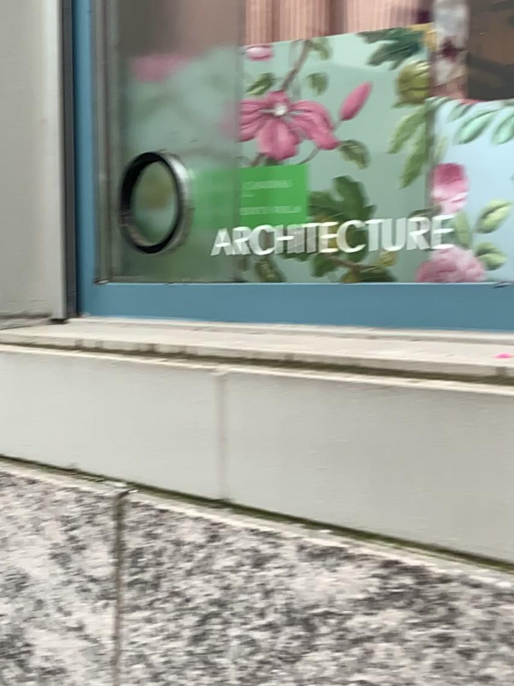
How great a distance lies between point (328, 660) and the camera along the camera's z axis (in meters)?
0.85

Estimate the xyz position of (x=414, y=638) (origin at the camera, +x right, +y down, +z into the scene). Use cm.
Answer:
(13, 24, 79)

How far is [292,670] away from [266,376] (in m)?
0.27

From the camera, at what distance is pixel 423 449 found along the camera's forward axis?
2.60 feet

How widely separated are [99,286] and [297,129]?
345 mm

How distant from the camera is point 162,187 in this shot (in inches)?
53.0

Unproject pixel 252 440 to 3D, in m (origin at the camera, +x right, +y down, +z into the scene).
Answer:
(0.00, 0.09, 0.92)

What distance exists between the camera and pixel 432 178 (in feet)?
3.45

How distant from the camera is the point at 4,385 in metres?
1.19

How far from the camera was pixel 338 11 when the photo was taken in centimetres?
147

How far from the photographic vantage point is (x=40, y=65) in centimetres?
133

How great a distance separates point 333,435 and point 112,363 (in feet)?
1.04

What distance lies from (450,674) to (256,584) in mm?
210

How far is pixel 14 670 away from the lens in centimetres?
116

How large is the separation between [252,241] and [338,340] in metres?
0.34

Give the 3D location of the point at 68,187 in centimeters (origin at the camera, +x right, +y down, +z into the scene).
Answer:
(-26, -22, 134)

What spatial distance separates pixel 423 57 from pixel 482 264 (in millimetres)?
345

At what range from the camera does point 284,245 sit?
3.95 feet
